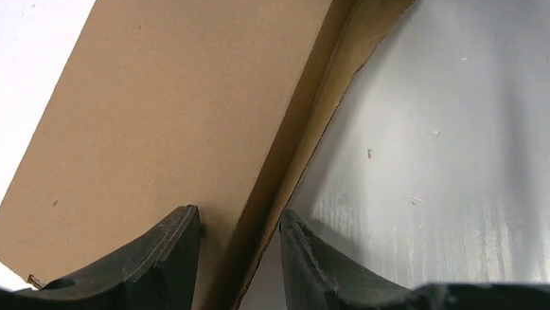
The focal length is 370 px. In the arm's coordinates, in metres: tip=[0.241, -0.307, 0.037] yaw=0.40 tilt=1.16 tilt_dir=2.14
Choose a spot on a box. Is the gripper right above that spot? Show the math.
Box: at (200, 91)
Where the gripper would land: (239, 213)
Gap right in the picture ~ -0.018 m
Gap up in the picture ~ 0.054 m
Picture right, in the arm's axes = (cos(yaw), sin(yaw)) = (cos(0.40), sin(0.40)) = (0.921, 0.389)
Picture up, in the arm's axes = (-sin(yaw), cos(yaw)) = (-0.389, 0.921)
Move = gap right * picture right + gap up * picture up = -0.018 * (0.921, 0.389) + 0.054 * (-0.389, 0.921) = (-0.038, 0.043) m
Goal = tip + move = (0.241, -0.307) + (-0.038, 0.043) = (0.203, -0.264) m
Distance to move = sqrt((-0.038)**2 + 0.043**2) = 0.057 m
Lined up (within 0.02 m)? 0.057 >= 0.02, so no
